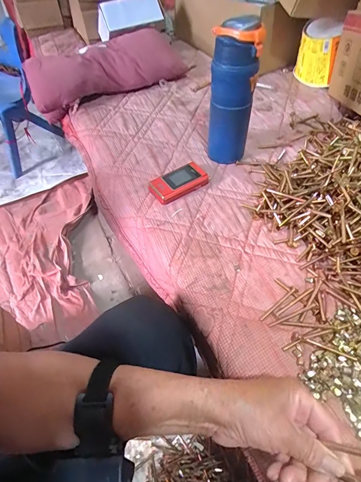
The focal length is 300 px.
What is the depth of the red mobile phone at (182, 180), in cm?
55.2
